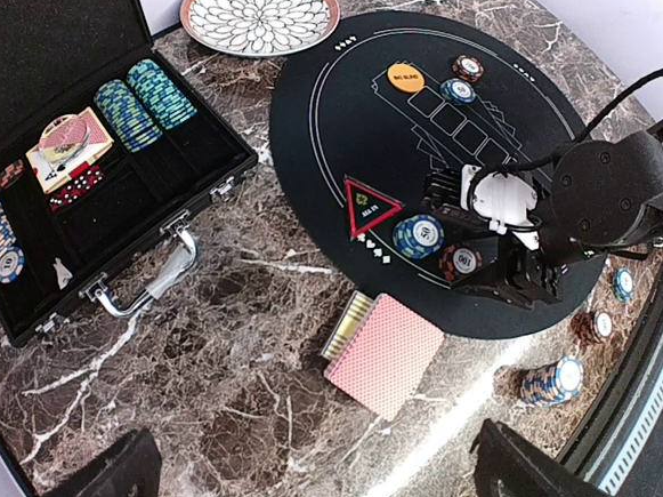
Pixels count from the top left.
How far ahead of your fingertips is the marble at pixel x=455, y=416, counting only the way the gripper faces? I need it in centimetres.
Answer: Moving straight along its axis, the tool tip reaches the level of the marble at pixel x=455, y=416 after 17.6 centimetres.
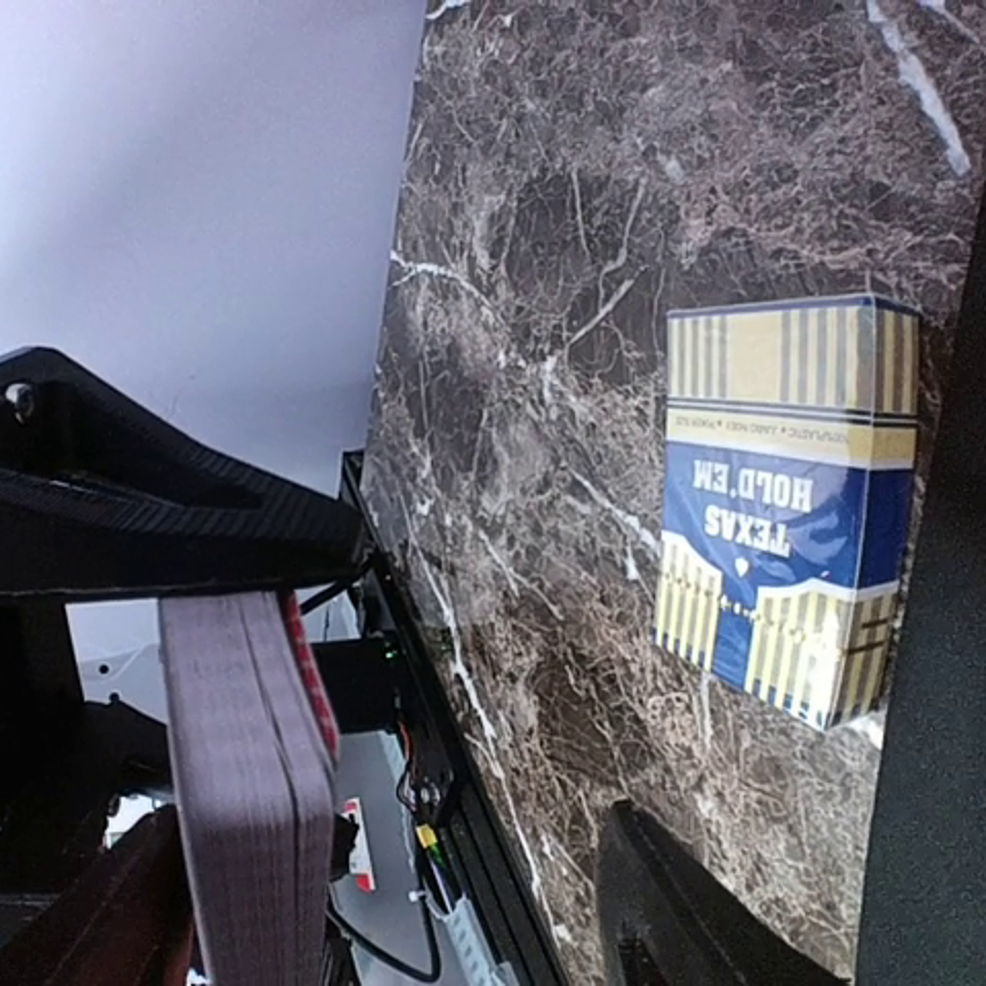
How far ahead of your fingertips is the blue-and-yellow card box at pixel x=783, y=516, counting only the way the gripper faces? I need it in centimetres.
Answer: Moving straight along its axis, the tool tip reaches the level of the blue-and-yellow card box at pixel x=783, y=516 after 5.9 centimetres.
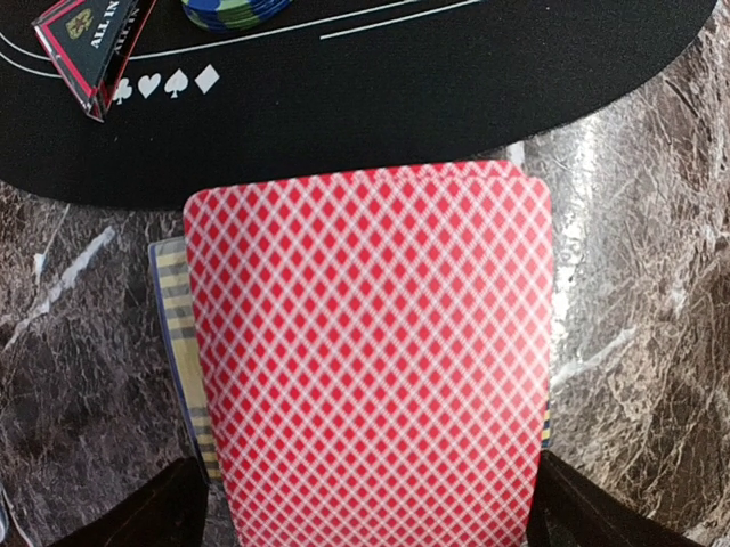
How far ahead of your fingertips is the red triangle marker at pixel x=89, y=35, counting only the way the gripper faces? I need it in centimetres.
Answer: Moving straight along its axis, the tool tip reaches the level of the red triangle marker at pixel x=89, y=35 after 5.9 centimetres.
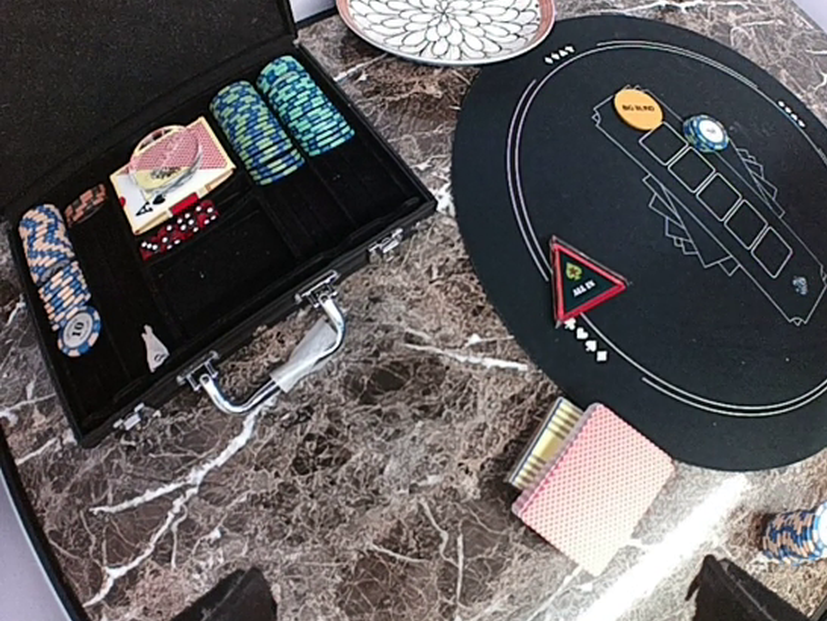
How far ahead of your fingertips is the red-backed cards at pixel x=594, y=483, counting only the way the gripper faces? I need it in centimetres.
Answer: Moving straight along its axis, the tool tip reaches the level of the red-backed cards at pixel x=594, y=483 after 17.5 centimetres.
